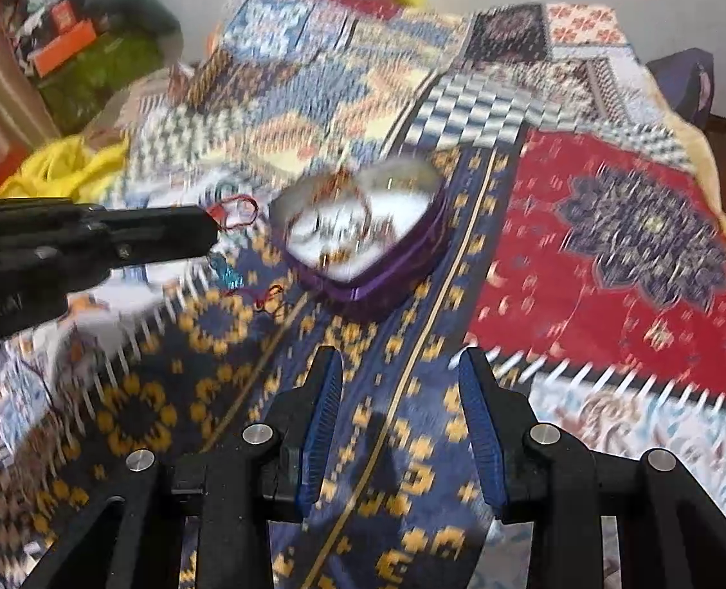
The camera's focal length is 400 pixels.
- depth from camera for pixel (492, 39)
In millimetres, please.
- 534 millimetres
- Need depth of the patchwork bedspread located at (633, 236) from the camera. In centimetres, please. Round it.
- 18 centimetres
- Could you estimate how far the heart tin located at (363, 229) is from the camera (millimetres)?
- 210 millimetres
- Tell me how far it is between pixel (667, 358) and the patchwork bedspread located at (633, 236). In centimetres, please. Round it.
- 8 centimetres
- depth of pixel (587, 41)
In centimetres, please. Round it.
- 45 centimetres
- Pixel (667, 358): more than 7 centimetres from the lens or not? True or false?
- True
